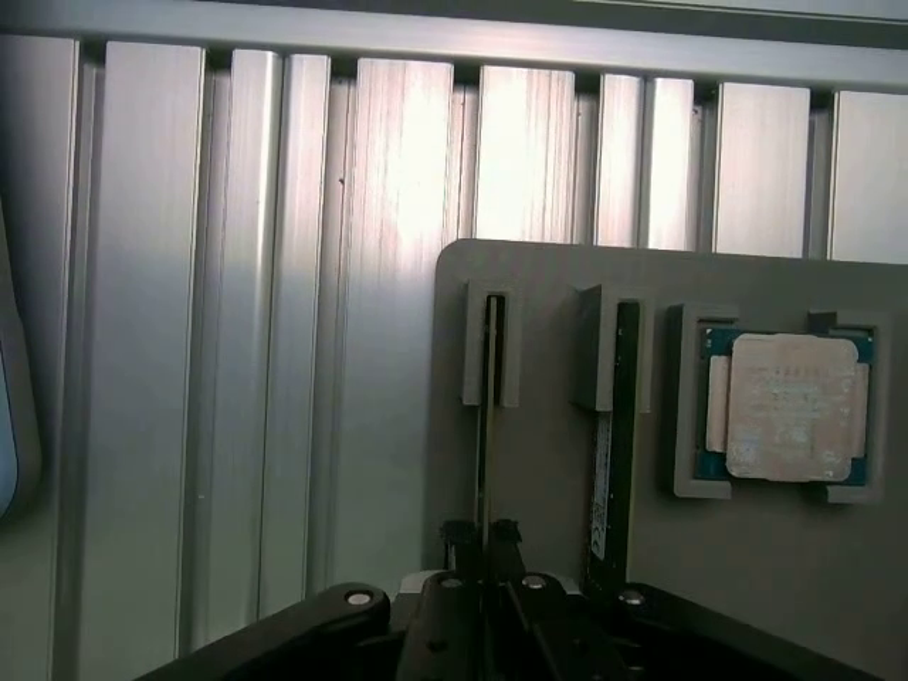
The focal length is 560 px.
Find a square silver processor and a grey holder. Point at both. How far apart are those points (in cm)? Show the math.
Square silver processor: at (788, 405), depth: about 16.1 cm
Grey holder: at (546, 481), depth: about 17.1 cm
Offset across the image: about 7.3 cm
Depth offset = 17.1 - 16.1 = 1.0 cm
Straight-line distance = sqrt(offset across the image^2 + depth offset^2) = sqrt(7.3^2 + 1.0^2) = 7.4 cm
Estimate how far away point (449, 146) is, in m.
0.180
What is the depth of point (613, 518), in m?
0.154
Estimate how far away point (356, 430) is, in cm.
17.6
